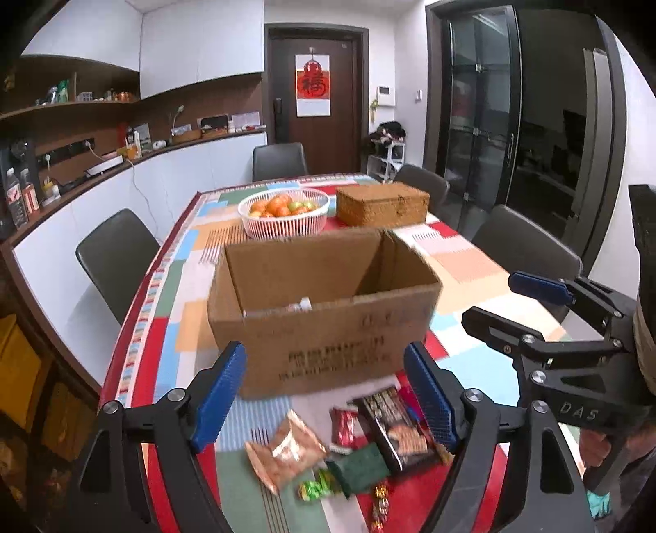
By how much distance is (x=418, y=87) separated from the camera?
5.139ft

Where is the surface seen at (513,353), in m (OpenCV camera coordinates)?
(0.091, 0.036, 0.092)

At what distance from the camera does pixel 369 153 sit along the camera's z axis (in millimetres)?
2260

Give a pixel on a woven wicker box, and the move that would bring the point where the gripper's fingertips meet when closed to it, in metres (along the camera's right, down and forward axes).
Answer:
[384,205], offset (0.155, -0.229, 0.500)

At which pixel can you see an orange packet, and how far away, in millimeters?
(282, 451), 210 millimeters

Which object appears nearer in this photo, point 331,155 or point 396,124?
point 396,124

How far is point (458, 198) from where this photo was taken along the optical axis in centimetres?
169.8

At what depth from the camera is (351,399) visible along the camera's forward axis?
29.6 centimetres

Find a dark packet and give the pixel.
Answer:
[399, 430]

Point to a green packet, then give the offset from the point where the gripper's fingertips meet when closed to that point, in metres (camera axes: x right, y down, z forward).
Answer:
[361,467], offset (0.038, 0.160, 0.076)

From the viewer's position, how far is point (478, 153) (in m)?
1.354

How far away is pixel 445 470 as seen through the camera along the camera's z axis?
0.203 m

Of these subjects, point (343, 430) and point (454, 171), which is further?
point (454, 171)

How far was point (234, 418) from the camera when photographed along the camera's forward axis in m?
0.268

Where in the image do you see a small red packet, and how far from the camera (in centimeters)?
[343, 426], 24.9 centimeters

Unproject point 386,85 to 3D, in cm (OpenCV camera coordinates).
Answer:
(59.5, -188.6, 186.6)

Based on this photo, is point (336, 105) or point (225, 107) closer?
point (225, 107)

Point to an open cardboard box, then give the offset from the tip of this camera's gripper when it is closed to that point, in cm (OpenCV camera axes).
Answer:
(324, 328), offset (0.0, 1.0, 9.9)

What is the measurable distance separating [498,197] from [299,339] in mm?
1654

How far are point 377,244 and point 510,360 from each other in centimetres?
29.5

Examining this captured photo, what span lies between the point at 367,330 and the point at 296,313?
7.6 centimetres

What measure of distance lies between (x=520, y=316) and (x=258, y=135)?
1.981 m

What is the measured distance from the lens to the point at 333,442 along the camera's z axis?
0.787 ft
